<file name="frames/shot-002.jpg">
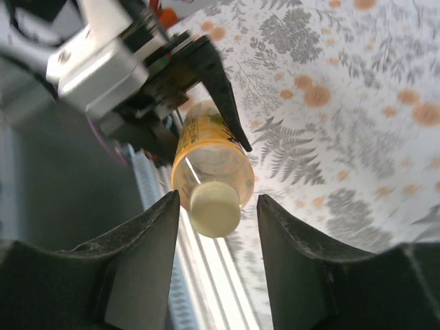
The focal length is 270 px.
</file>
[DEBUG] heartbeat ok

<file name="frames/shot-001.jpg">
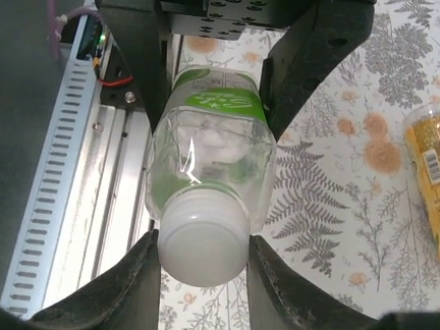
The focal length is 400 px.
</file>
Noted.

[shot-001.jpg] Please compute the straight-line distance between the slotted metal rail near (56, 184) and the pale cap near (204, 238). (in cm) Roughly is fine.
approximately 34 cm
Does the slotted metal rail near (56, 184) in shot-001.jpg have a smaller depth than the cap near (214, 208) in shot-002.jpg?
no
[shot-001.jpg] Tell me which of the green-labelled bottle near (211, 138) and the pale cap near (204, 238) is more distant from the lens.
the green-labelled bottle
